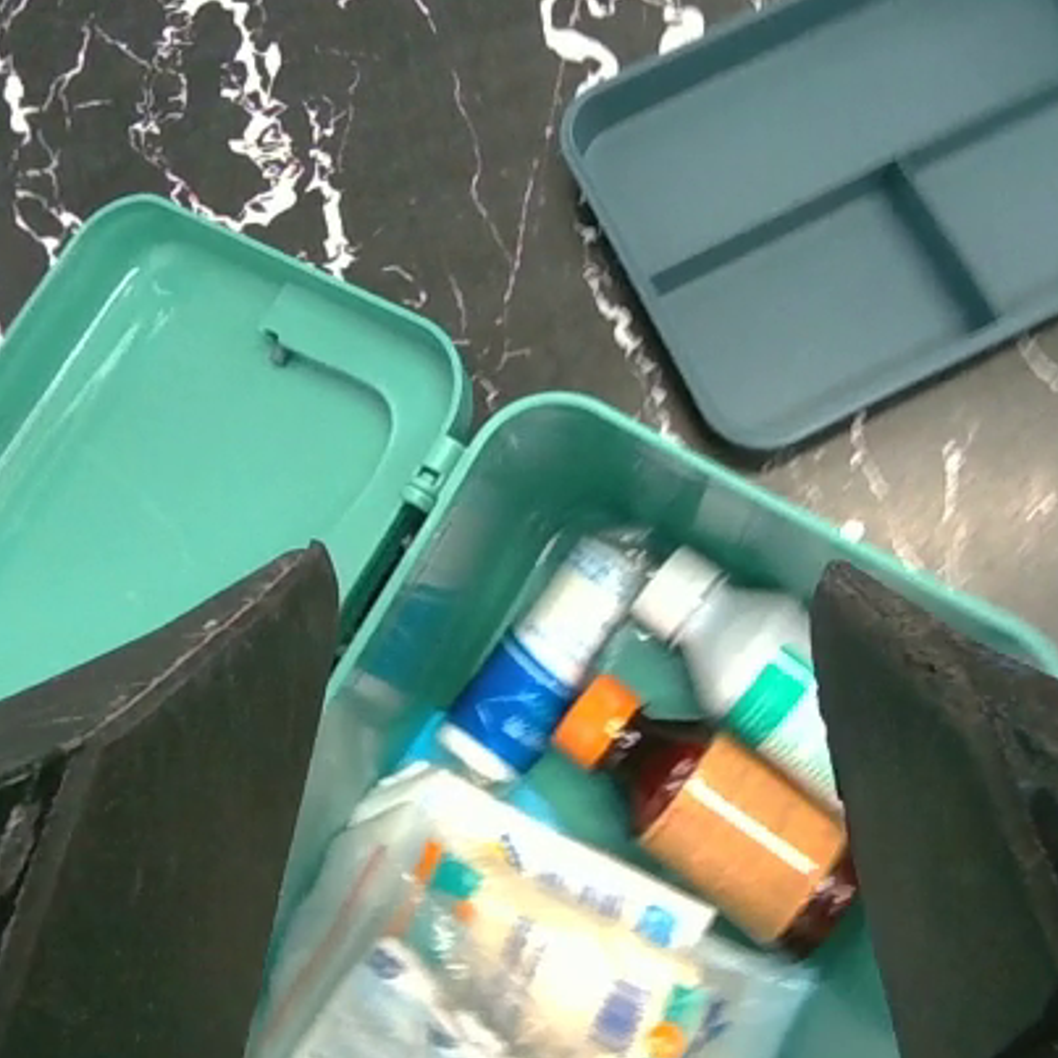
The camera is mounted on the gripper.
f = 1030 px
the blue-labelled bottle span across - 2.8 cm
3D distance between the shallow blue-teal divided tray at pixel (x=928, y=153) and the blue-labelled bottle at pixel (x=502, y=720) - 25.8 cm
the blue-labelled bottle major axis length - 9.1 cm
